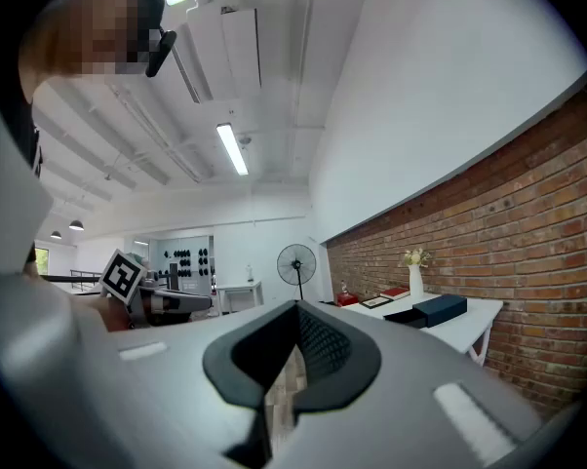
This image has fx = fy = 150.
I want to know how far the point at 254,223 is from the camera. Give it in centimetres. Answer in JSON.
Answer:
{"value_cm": 332.1}
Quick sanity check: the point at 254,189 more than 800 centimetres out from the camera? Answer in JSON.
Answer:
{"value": false}
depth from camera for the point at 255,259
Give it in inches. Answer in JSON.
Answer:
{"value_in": 125.4}
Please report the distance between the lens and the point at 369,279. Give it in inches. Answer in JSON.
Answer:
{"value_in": 62.2}
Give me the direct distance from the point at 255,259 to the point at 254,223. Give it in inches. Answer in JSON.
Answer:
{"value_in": 32.4}
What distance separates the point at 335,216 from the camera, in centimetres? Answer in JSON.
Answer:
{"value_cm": 209.4}
